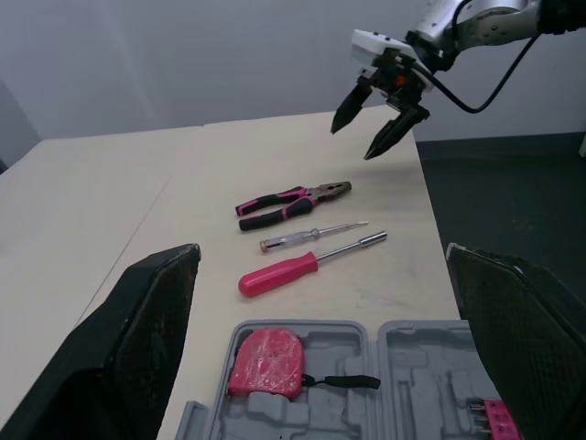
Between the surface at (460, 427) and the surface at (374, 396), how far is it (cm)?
I'd say 6.0 centimeters.

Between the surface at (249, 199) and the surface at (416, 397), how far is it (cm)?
I'd say 33.1 centimeters.

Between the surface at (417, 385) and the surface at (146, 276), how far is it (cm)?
I'd say 25.4 centimeters.

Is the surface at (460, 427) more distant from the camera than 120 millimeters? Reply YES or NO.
YES

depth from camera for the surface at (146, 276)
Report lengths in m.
0.072 meters.

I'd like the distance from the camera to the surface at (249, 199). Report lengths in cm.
Estimated at 50.7 centimeters.

